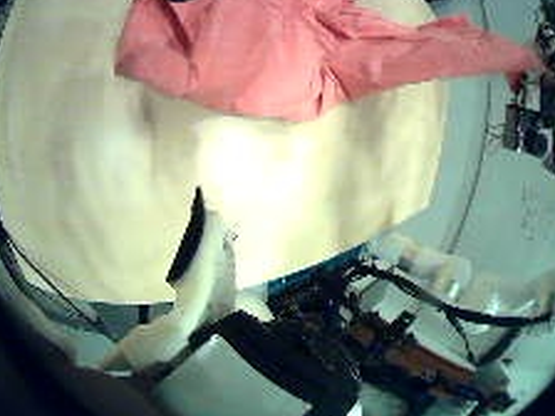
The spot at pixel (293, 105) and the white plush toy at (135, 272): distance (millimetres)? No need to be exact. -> not in frame
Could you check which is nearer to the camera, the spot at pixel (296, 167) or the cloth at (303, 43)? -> cloth at (303, 43)
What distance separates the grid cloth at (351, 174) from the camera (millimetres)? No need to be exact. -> no grid cloth visible
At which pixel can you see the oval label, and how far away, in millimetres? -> oval label not visible
